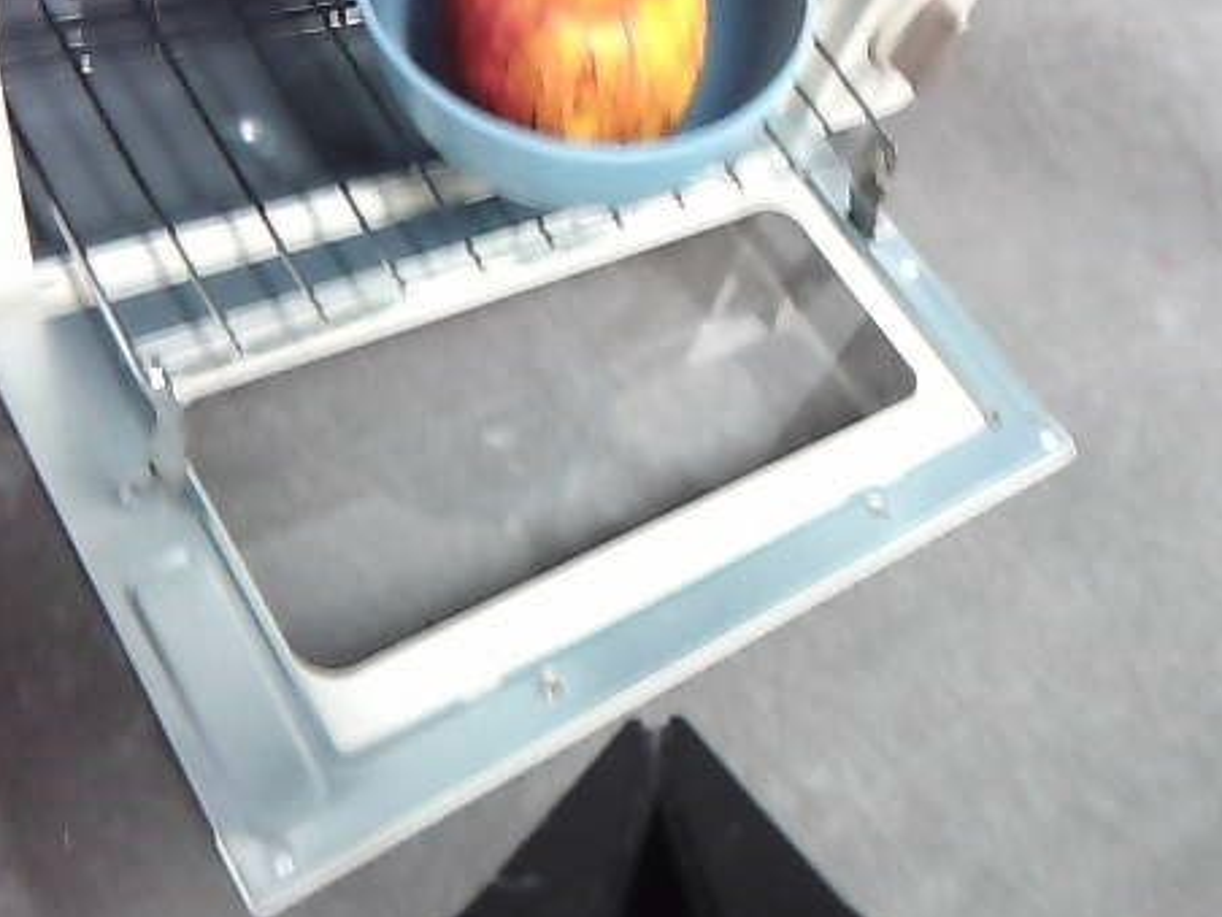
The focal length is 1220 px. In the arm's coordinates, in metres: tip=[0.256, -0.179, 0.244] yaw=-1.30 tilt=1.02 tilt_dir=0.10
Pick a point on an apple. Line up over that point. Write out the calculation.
Apple: at (577, 4)
Going straight down, the gripper lands: below the image
Offset right in the image ≈ -0.002 m
Offset up in the image ≈ 0.243 m
Image right, in the arm's axes = (cos(yaw), sin(yaw)) = (cos(-1.30), sin(-1.30)) = (0.267, -0.964)
Image up, in the arm's axes = (-sin(yaw), cos(yaw)) = (0.964, 0.267)
Move = offset right * image right + offset up * image up = -0.002 * (0.267, -0.964) + 0.243 * (0.964, 0.267) = (0.234, 0.067) m
Goal = tip + move = (0.256, -0.179) + (0.234, 0.067) = (0.490, -0.112) m
Distance to move = sqrt(0.234^2 + 0.067^2) = 0.243 m
Lined up before the move (within 0.02 m)? 0.243 >= 0.02, so no
